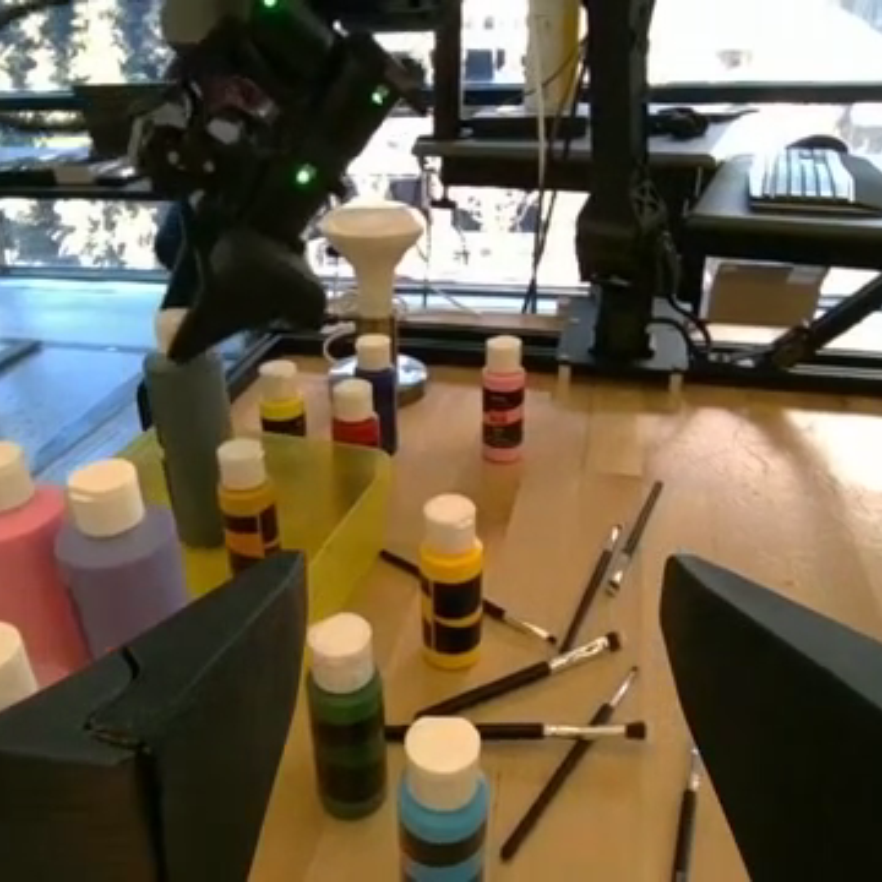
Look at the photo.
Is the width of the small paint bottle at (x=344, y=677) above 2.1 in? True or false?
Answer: False
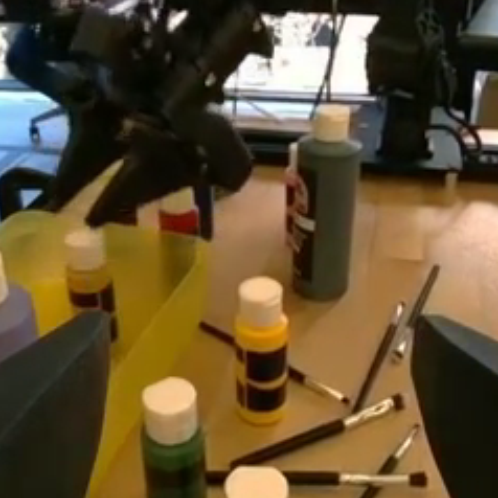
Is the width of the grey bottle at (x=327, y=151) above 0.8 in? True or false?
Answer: True
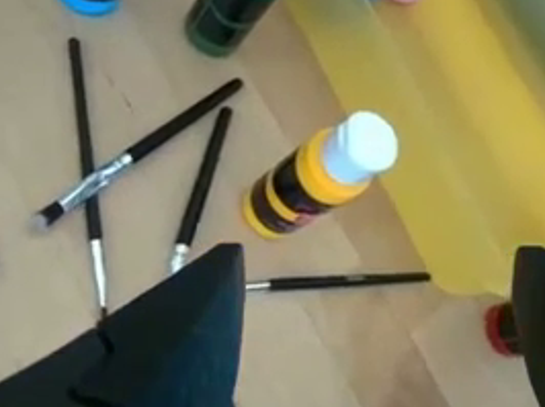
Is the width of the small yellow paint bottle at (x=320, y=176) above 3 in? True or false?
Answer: False
